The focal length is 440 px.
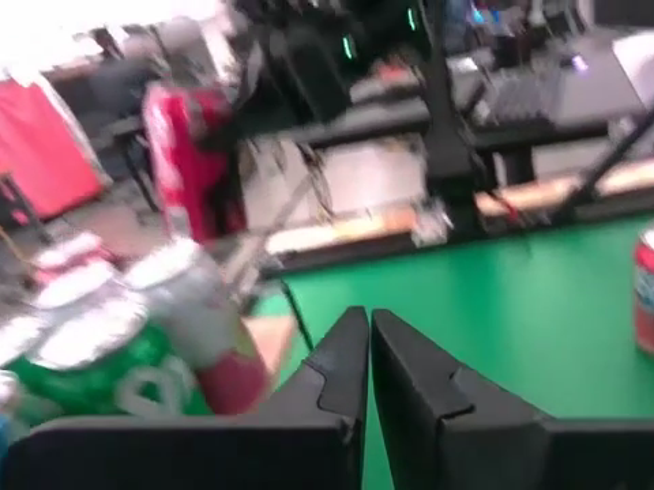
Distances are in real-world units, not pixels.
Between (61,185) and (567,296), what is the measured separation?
5397 millimetres

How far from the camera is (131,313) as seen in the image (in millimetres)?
225

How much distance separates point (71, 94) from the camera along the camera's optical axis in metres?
4.721

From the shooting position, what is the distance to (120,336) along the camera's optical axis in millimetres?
210

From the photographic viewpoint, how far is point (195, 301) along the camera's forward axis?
268mm

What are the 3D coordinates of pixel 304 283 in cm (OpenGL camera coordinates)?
(-3.9, -6.7, -76.2)

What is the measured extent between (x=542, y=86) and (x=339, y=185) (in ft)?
8.355

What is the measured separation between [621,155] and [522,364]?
1.143ft

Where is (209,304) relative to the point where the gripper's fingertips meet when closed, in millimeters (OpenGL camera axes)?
(-84, -17, -166)

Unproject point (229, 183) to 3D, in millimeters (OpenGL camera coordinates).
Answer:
(-77, 49, -349)

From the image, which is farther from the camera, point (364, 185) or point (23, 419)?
point (364, 185)

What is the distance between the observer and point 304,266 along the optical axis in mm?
796

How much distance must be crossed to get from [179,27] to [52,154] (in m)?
1.981

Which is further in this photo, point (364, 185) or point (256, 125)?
point (364, 185)

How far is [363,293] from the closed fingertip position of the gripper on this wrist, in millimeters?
575

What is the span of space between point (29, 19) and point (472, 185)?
5.620m

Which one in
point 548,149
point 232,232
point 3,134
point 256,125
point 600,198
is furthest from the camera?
point 3,134

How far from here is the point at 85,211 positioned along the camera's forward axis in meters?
5.127

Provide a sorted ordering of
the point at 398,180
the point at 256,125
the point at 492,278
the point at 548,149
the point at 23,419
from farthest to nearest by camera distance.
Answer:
the point at 398,180, the point at 548,149, the point at 492,278, the point at 256,125, the point at 23,419

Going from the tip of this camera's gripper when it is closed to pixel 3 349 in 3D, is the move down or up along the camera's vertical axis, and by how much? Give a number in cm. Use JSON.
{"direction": "down", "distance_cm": 3.6}

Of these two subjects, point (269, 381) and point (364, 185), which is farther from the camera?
point (364, 185)

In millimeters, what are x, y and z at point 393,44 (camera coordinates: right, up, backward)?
(52, 158, -348)

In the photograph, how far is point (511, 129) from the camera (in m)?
0.922

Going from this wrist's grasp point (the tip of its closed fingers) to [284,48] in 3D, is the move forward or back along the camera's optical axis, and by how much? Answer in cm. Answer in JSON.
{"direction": "forward", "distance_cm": 15.9}

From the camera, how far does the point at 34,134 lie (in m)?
4.646

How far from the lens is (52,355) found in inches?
8.15

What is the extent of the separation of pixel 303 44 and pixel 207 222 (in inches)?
6.07
